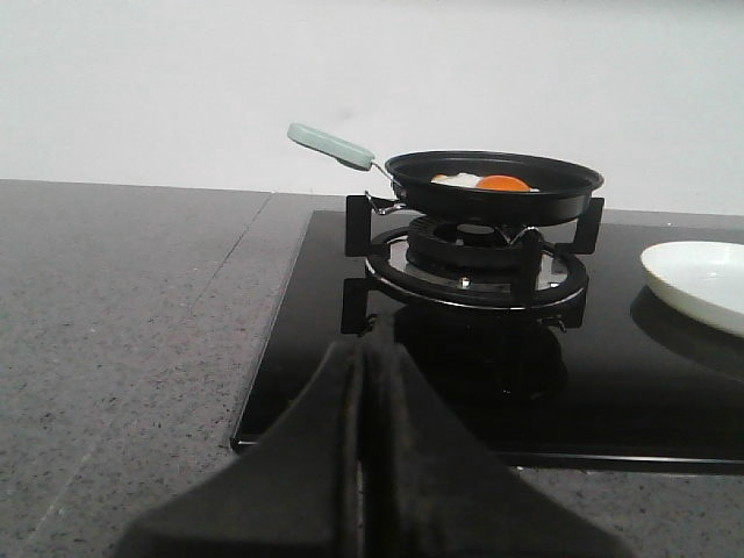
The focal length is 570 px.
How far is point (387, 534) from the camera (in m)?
0.08
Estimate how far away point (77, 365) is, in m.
0.32
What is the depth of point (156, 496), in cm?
22.7
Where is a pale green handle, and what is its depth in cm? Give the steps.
Position in the image: (333, 145)
Opposite edges: (289, 130), (376, 165)
Size in pixels = √((376 - 289)² + (165 - 130)²) = 94 px
True size ≈ 6.7 cm
Distance from the camera = focal length × true size / size in pixels = 570 × 6.7 / 94 = 40.6 cm
